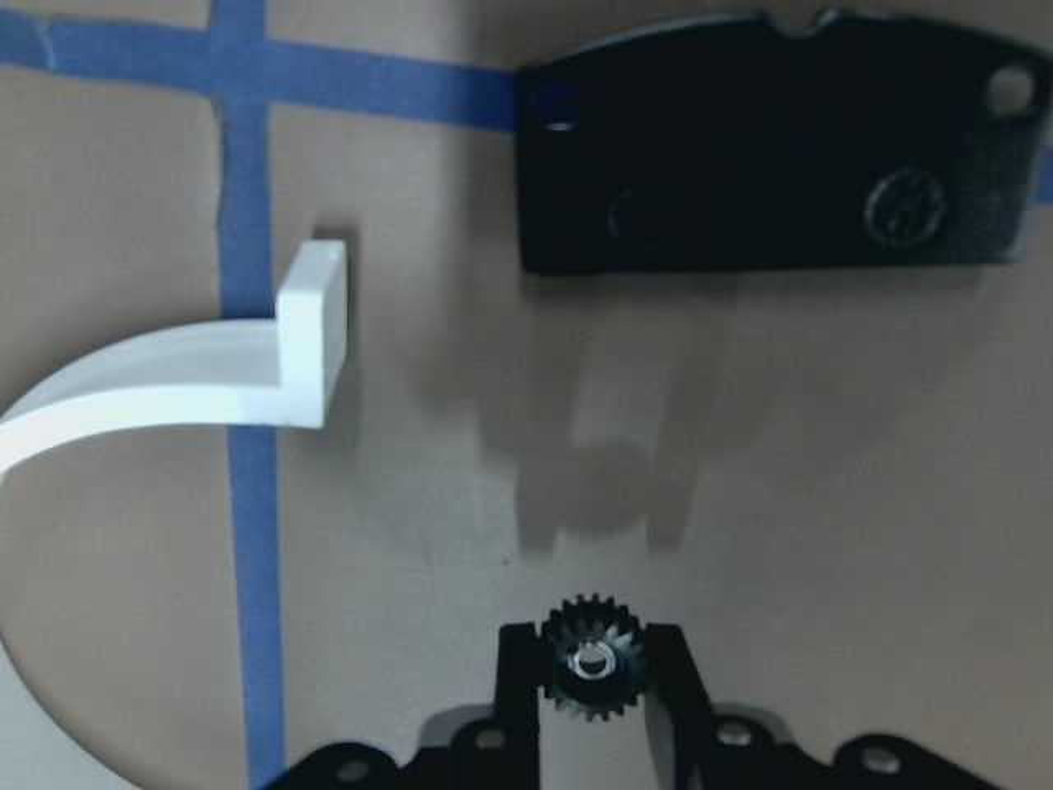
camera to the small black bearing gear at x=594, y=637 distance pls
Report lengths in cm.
14.4 centimetres
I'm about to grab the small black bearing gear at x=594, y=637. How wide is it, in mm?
17 millimetres
